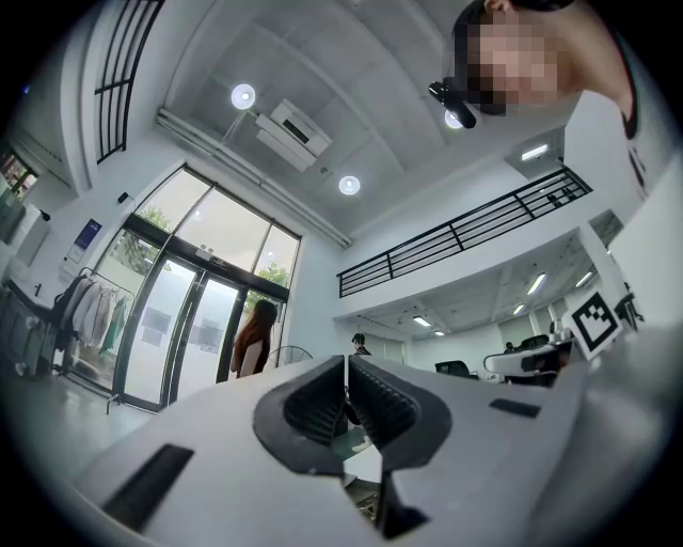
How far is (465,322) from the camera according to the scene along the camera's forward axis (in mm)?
5175

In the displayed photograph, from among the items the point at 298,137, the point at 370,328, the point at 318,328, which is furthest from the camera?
the point at 370,328

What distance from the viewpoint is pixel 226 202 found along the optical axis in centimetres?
329.4

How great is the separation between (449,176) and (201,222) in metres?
6.099

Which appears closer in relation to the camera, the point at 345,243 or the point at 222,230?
the point at 222,230

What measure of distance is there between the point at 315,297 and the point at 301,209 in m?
2.460

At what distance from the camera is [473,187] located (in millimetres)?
3031

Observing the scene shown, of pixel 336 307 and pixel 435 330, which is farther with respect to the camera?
pixel 435 330

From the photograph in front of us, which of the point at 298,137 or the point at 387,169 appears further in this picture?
the point at 387,169

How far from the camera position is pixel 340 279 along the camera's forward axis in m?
4.791

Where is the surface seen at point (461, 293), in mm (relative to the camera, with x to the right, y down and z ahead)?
(2854, 481, 3384)

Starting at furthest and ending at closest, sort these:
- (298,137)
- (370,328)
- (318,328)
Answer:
(370,328) → (318,328) → (298,137)

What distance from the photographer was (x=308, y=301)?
3780 millimetres

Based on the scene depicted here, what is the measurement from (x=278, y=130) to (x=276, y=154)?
3.749 ft

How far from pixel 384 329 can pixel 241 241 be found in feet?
18.093

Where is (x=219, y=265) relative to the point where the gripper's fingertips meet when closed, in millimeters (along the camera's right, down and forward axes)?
(-2464, -212, 2598)

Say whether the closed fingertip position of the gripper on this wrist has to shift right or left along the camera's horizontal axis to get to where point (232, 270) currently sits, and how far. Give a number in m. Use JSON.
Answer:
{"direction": "left", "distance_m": 2.278}

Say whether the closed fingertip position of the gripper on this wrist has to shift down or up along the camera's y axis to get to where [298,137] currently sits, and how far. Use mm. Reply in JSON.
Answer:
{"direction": "up", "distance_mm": 2784}

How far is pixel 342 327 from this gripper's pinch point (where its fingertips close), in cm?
441.0

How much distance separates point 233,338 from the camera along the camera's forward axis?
2491 mm

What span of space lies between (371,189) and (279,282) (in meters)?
4.049

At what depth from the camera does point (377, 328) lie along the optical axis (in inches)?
218.28

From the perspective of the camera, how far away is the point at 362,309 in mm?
3661

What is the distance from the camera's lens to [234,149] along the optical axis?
325.1cm

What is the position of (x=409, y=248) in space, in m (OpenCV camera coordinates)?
(1.561, -0.601, 3.661)

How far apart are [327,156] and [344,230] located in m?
2.441

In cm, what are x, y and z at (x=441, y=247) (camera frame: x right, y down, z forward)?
(209.2, -56.3, 312.8)
